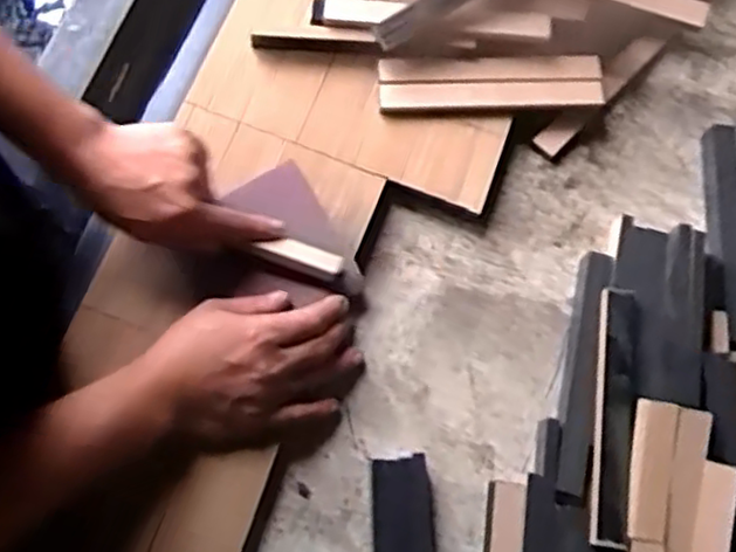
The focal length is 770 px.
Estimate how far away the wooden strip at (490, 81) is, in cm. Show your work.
Endpoints: (378, 90), (603, 84)
True size ≈ 17.6 cm
Size in pixels = √((603 - 378)² + (90 - 84)²) = 225 px
Depth = focal length × true size / size in pixels = 770 × 17.6 / 225 = 60.2 cm
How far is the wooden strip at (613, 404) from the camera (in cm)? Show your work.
Endpoints: (621, 292), (605, 551)
True size ≈ 17.6 cm
Size in pixels = √((621 - 605)² + (551 - 292)²) = 259 px
Depth = focal length × true size / size in pixels = 770 × 17.6 / 259 = 52.3 cm
